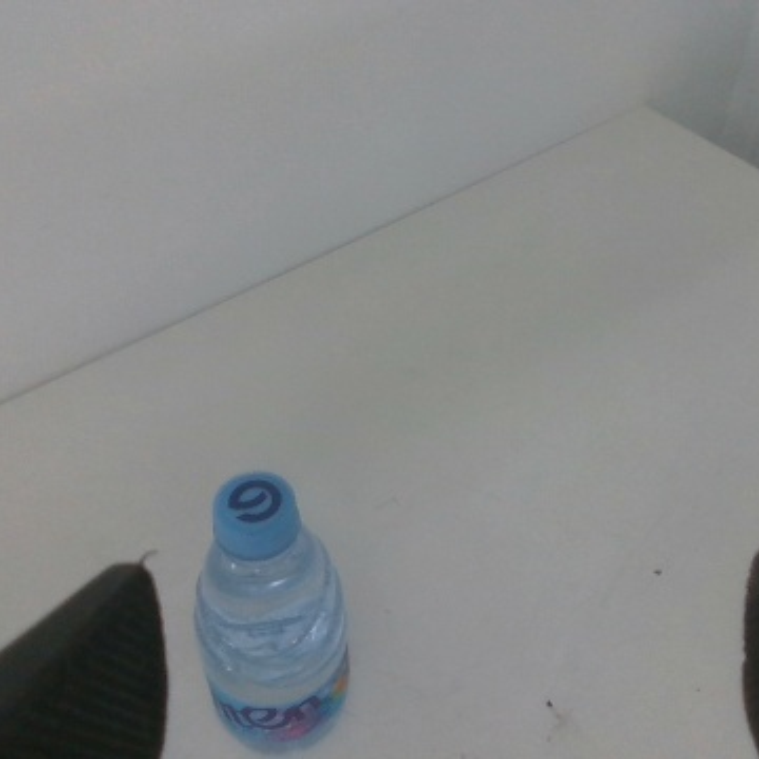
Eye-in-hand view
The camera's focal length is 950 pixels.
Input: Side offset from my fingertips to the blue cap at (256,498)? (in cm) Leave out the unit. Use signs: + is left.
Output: 6.5
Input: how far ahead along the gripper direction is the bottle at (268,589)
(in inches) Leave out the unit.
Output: 8.5
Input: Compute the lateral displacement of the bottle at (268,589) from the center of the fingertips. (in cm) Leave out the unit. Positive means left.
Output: 6.3
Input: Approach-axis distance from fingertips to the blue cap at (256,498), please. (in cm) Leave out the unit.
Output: 21.5
